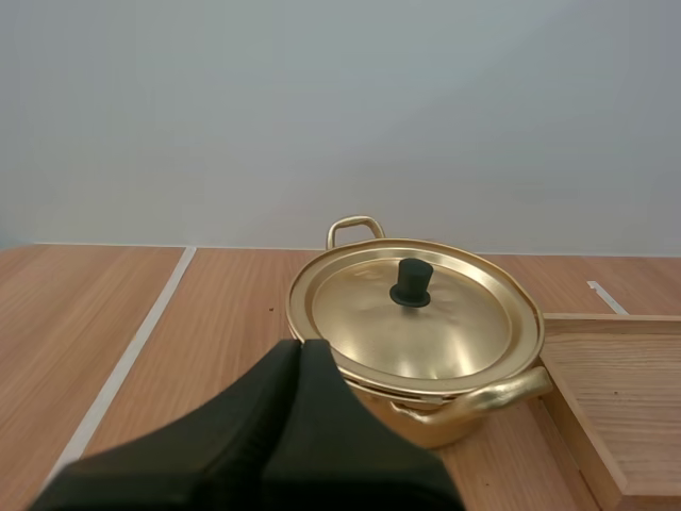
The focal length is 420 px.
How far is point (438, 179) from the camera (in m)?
0.45
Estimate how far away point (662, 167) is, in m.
0.45
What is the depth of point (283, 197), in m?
0.46
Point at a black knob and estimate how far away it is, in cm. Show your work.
Location: (410, 292)
Edges: (406, 305), (421, 261)
Size in pixels = √((421 - 406)² + (305 - 261)²) = 46 px
Real size ≈ 3.1 cm
Distance = focal length · real size / size in pixels = 420 · 3.1 / 46 = 28.3 cm
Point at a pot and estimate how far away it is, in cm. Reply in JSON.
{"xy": [433, 332], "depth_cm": 25.3}
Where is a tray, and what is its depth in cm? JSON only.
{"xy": [613, 366], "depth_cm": 32.7}
